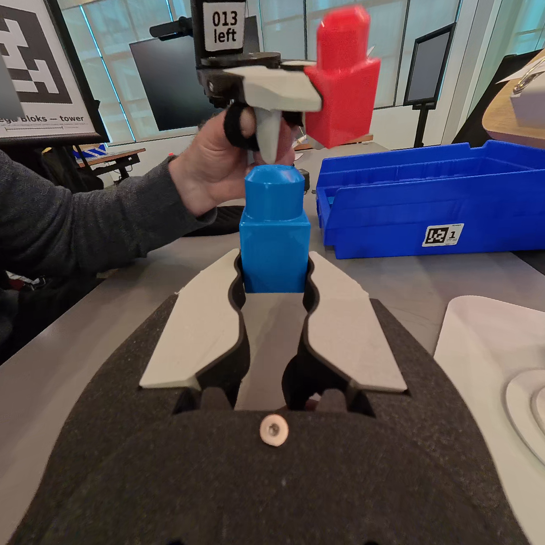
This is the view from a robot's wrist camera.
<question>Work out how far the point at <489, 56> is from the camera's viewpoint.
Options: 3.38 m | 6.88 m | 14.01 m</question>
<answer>3.38 m</answer>
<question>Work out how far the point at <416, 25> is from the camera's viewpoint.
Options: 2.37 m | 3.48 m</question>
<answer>3.48 m</answer>
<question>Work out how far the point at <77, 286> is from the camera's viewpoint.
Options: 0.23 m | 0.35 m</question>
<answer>0.35 m</answer>
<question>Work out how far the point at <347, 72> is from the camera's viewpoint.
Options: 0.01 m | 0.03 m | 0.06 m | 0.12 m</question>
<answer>0.12 m</answer>
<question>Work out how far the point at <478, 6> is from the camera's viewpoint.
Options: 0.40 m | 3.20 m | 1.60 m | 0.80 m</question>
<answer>3.20 m</answer>
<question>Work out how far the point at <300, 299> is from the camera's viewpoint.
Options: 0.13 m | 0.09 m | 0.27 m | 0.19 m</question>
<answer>0.27 m</answer>
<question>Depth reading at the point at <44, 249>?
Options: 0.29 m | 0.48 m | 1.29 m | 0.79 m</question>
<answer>0.29 m</answer>
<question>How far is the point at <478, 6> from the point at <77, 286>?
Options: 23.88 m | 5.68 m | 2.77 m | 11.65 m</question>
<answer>5.68 m</answer>
